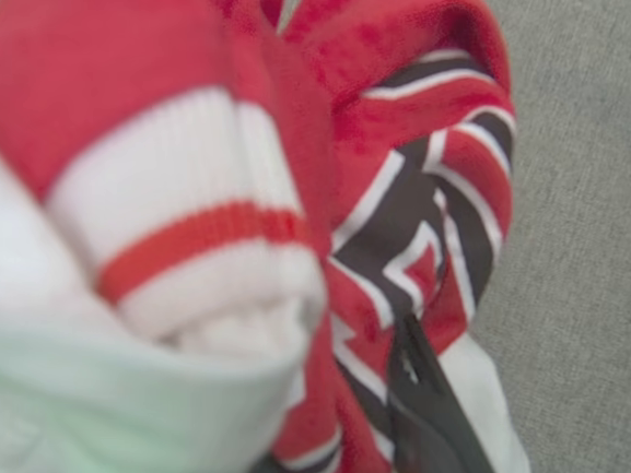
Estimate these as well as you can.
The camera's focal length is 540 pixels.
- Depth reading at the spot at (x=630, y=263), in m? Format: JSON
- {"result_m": 0.191}
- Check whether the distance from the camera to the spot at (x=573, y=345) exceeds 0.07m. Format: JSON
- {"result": true}
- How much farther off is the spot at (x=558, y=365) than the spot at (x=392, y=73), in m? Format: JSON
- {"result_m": 0.077}
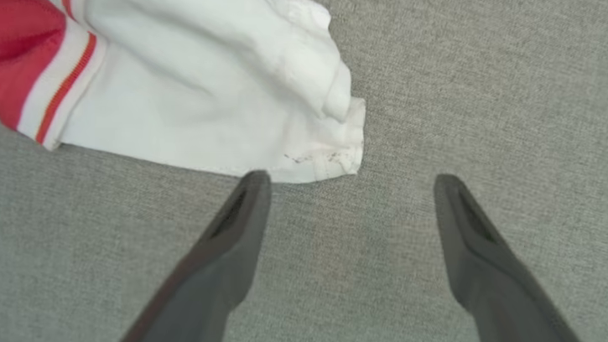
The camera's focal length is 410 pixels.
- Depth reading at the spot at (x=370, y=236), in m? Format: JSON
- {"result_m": 0.180}
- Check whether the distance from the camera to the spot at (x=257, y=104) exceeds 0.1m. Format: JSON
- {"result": true}
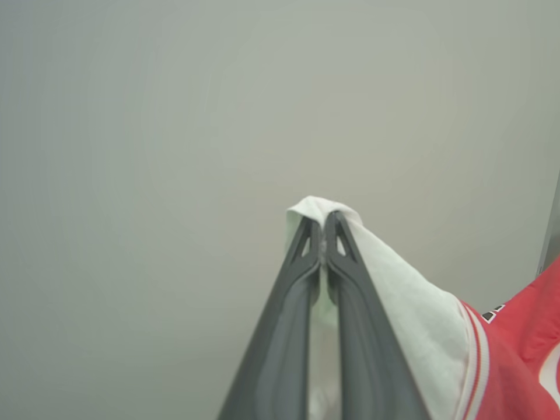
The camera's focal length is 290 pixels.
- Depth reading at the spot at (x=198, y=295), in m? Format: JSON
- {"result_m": 0.429}
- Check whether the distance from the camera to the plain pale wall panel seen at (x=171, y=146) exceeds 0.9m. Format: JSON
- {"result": false}
